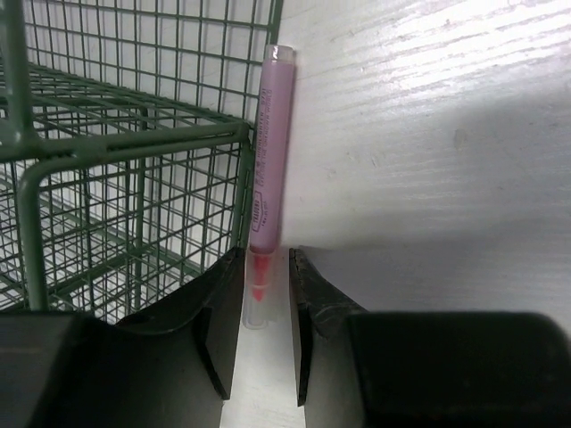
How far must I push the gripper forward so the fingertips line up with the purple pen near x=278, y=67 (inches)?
The purple pen near x=278, y=67: 1.6 inches.
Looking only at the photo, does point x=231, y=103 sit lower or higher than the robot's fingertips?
Point x=231, y=103 is higher in the photo.
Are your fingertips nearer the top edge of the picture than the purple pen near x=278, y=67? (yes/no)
No.
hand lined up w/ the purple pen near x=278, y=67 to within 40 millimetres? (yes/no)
no
